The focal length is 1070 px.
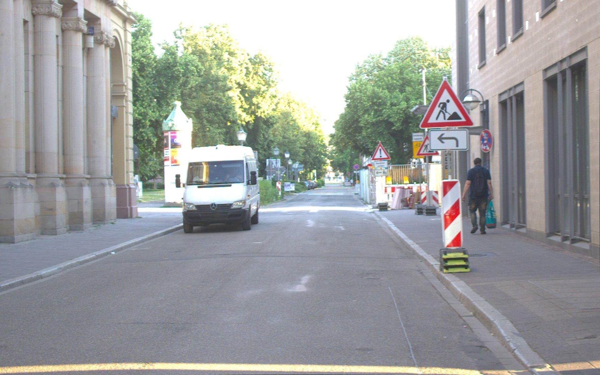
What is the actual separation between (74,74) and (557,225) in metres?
15.1

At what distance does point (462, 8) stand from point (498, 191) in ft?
45.1

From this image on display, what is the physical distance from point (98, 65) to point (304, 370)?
25638 mm

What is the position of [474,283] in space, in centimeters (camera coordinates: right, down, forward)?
(241, 136, 1469)

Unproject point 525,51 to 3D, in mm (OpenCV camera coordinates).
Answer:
(5172, -2991, 24377)

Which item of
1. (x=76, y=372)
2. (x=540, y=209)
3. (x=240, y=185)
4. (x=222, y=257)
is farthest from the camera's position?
(x=240, y=185)

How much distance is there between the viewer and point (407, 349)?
31.6 feet

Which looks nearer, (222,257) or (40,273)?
(40,273)

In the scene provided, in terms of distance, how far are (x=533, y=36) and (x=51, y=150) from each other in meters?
12.3

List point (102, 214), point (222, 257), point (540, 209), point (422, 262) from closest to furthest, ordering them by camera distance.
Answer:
1. point (422, 262)
2. point (222, 257)
3. point (540, 209)
4. point (102, 214)

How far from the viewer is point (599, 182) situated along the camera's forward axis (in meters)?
17.2

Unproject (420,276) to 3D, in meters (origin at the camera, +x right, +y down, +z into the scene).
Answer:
(1.93, 1.44, 16.86)

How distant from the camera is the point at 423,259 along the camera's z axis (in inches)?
799

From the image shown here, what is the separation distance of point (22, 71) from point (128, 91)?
13498mm

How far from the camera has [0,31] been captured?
23631 millimetres

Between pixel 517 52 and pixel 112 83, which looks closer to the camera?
pixel 517 52

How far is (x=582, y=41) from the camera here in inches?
722

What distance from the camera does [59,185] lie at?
27.1 meters

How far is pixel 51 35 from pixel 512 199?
1237cm

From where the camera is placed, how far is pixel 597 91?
1727 cm

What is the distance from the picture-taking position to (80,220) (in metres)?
29.9

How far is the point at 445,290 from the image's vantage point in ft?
48.8

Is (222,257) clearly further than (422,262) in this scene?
Yes
